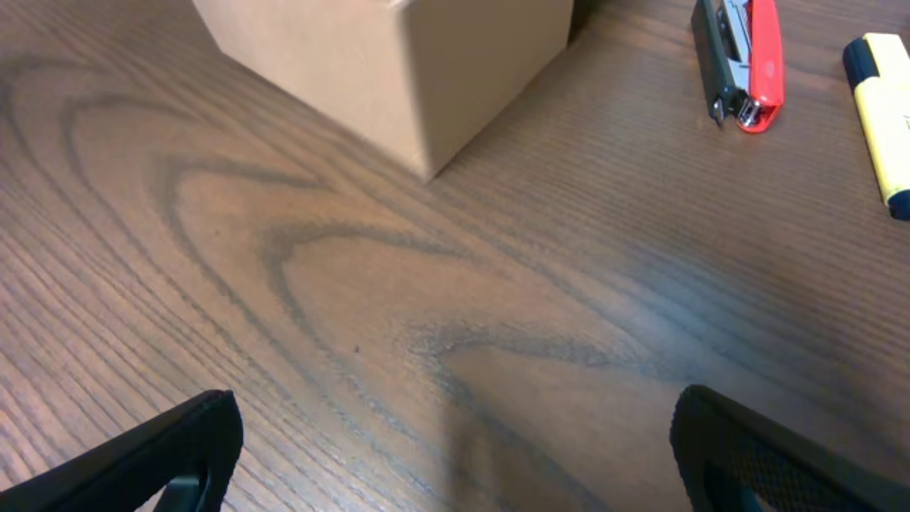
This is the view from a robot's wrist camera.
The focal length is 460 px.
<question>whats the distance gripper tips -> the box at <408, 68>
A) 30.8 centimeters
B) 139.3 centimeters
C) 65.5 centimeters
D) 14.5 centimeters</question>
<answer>D</answer>
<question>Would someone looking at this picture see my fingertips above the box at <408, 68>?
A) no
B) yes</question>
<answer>A</answer>
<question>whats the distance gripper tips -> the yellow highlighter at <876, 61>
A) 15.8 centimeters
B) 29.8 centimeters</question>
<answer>B</answer>
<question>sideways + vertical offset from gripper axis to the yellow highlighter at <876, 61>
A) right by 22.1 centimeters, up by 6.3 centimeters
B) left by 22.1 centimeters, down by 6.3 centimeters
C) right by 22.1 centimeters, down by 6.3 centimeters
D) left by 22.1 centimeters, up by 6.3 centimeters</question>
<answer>A</answer>
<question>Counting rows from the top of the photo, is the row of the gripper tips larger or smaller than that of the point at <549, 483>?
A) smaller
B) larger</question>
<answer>A</answer>
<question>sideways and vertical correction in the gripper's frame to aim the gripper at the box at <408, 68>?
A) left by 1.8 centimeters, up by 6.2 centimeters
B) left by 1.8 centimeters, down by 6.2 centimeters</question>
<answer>A</answer>
